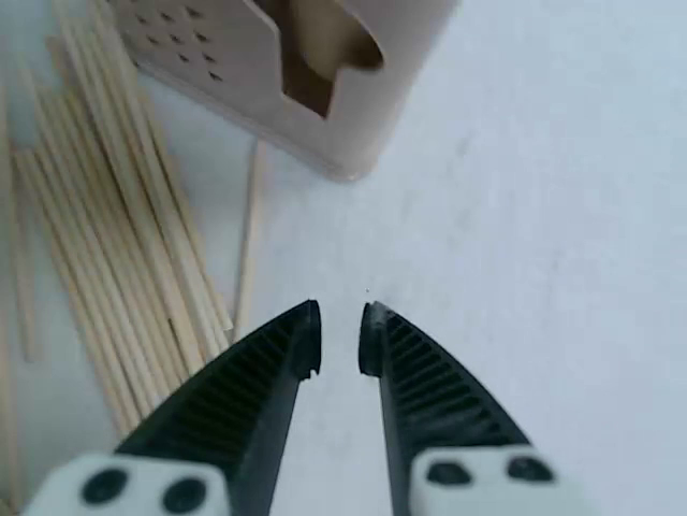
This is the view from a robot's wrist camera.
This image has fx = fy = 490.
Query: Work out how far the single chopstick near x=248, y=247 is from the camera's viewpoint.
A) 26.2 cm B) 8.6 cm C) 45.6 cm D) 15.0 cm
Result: A
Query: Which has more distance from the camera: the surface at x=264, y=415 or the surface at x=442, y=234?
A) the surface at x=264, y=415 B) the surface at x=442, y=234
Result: B
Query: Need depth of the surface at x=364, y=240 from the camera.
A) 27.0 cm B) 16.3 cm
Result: A
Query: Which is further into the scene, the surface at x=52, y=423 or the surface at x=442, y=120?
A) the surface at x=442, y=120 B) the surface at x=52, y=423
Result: A
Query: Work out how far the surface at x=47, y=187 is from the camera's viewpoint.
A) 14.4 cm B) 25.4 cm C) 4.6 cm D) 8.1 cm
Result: B
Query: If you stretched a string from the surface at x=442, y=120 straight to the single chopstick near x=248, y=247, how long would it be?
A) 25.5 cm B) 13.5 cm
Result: B
